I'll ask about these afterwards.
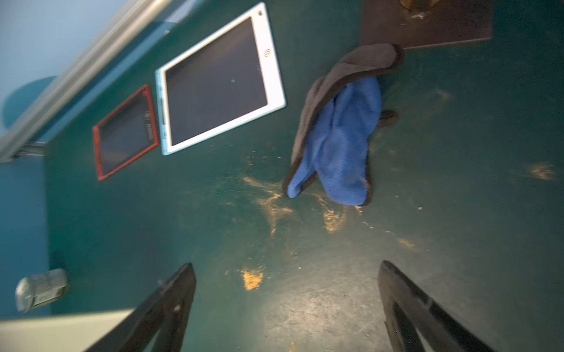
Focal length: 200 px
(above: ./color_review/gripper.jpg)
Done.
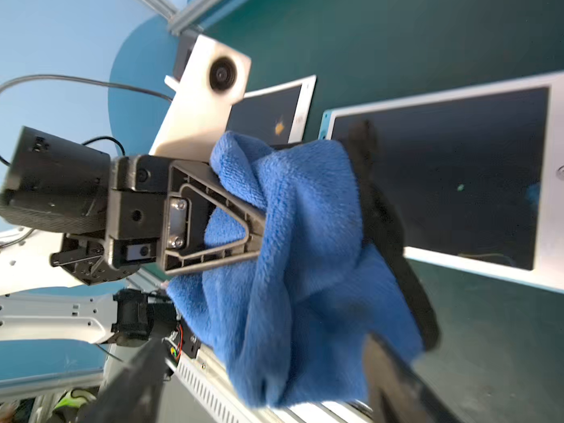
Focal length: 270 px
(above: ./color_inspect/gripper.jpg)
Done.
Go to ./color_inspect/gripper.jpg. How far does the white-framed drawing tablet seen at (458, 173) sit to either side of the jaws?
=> right 8.6 inches
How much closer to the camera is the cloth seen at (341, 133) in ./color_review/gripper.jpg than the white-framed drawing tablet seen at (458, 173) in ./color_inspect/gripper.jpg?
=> 2.7 inches
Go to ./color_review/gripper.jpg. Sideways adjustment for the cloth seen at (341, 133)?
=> right 2.7 inches
